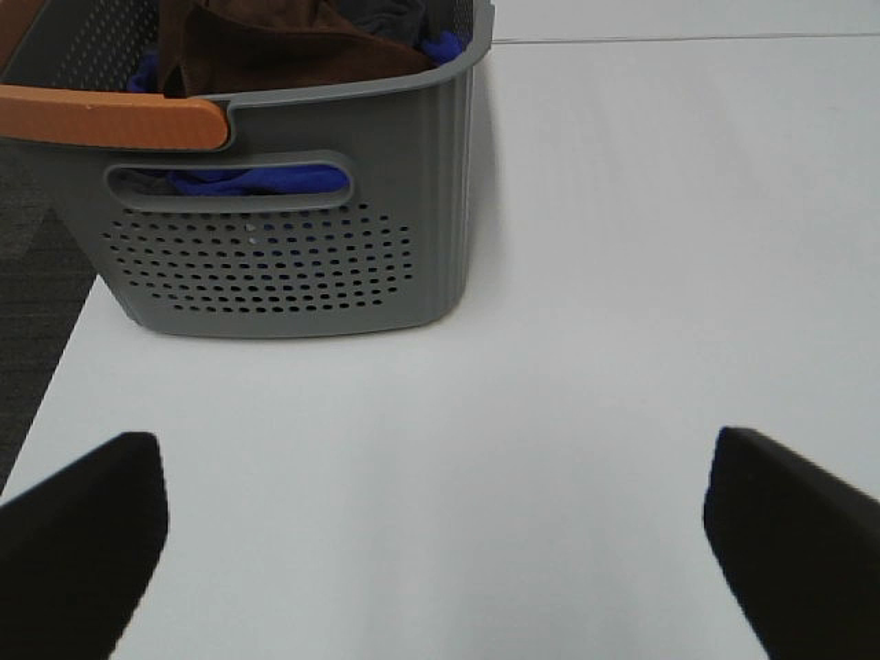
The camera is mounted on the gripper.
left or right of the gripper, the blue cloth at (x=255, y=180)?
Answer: left
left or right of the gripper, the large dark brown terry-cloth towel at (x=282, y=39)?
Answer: left
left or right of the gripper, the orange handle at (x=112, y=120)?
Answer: left
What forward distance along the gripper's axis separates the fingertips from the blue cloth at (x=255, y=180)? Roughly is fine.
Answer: 29 cm
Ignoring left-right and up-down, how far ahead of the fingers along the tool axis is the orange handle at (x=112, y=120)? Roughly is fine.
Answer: 21 cm
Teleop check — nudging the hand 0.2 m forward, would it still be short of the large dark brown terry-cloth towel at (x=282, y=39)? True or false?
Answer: true
